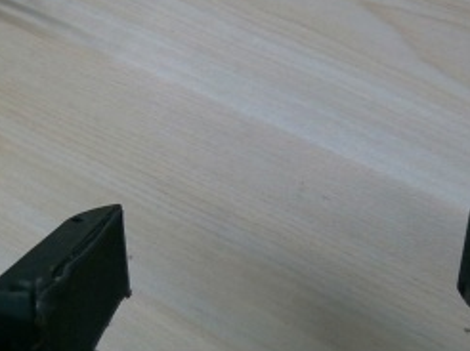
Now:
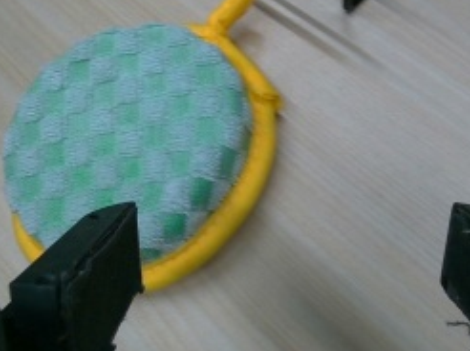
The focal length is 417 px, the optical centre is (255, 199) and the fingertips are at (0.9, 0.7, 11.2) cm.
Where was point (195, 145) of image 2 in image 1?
out of view
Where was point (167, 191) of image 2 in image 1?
out of view
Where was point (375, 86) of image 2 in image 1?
[66, 47]
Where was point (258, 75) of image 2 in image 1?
out of view
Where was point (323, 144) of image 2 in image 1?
[19, 107]
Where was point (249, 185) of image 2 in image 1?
out of view
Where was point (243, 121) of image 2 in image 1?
out of view
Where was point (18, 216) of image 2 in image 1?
out of view
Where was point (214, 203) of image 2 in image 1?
out of view
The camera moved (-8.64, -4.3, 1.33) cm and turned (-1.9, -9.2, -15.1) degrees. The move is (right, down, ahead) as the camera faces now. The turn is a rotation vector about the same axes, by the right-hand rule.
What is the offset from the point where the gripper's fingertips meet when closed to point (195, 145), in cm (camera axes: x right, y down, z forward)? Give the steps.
In image 1: out of view, so can't triangulate
Estimated depth ≈ 15.3 cm
Right of the camera = (x − centre x) × depth / focal length = (195 − 255) × 15.3 / 417 = -2.2 cm
Down from the camera = (y − centre y) × depth / focal length = (145 − 199) × 15.3 / 417 = -2.0 cm
From the fingertips = (right, down, depth) − fingertips = (-2.2, -2.0, 15.3) − (0.9, 0.7, 11.2) = (-3.1, -2.7, 4.1) cm
Between the fingers? no
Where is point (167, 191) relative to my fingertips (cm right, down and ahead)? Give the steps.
In image 1: out of view, so can't triangulate
Estimated depth ≈ 15.1 cm
Right of the camera = (x − centre x) × depth / focal length = (167 − 255) × 15.1 / 417 = -3.2 cm
Down from the camera = (y − centre y) × depth / focal length = (191 − 199) × 15.1 / 417 = -0.3 cm
From the fingertips = (right, down, depth) − fingertips = (-3.2, -0.3, 15.1) − (0.9, 0.7, 11.2) = (-4.1, -1.0, 3.9) cm
Between the fingers? no
